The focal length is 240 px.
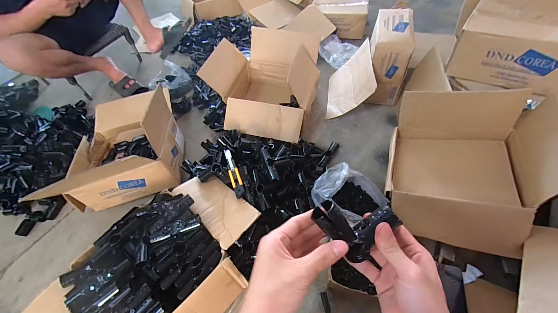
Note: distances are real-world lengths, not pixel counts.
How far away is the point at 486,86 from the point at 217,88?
35.75 inches

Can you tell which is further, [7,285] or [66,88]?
[66,88]

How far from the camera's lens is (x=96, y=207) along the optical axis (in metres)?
0.833

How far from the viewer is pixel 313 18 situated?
4.361 ft

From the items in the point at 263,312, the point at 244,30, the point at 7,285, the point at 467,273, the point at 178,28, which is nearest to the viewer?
the point at 263,312

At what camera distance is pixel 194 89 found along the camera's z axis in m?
1.171

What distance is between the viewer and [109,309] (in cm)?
53.1

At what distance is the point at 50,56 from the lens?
37.89 inches

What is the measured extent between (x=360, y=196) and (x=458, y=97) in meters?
0.473

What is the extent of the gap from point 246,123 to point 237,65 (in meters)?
0.292

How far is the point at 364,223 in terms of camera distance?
304 mm

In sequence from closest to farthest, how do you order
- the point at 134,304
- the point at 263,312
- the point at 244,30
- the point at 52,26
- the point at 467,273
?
the point at 263,312 < the point at 134,304 < the point at 467,273 < the point at 52,26 < the point at 244,30

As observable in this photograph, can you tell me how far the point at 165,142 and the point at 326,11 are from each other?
3.972 feet

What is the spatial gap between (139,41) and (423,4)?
195.0cm

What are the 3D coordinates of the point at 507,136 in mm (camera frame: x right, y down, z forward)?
(712, -64, 749)

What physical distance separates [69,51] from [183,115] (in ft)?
1.744

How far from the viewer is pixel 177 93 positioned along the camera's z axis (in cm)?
120.0

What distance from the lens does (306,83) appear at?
3.208ft

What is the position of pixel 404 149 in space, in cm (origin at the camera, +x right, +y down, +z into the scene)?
(43.6, -2.5, 83.6)

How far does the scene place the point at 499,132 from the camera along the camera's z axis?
771 mm

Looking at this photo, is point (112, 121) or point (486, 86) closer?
point (486, 86)

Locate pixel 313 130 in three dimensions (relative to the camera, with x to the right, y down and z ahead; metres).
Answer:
(0.151, -0.114, 1.049)

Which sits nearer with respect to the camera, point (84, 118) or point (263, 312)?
point (263, 312)
